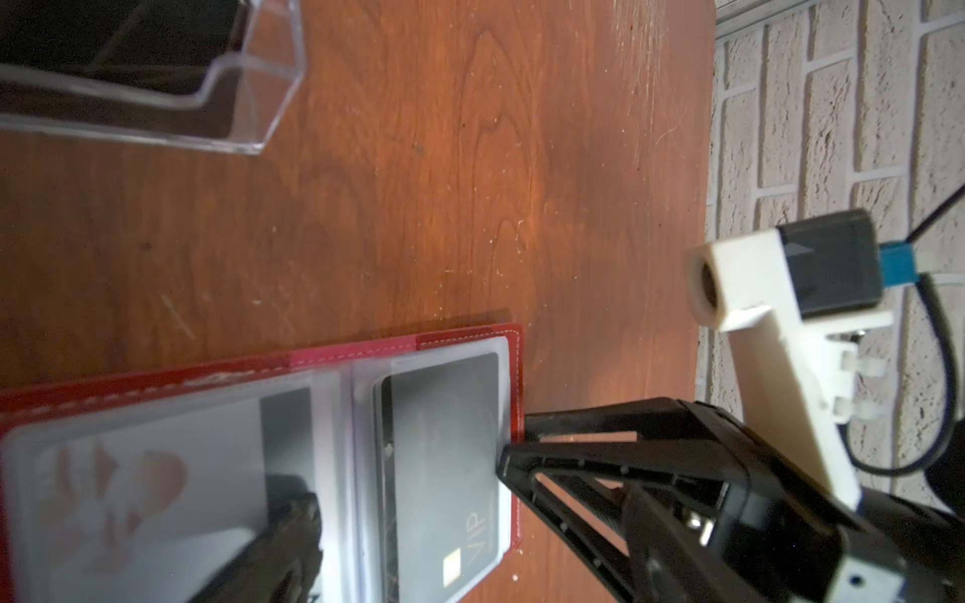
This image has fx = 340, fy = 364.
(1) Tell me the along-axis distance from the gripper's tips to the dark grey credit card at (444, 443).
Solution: 31 millimeters
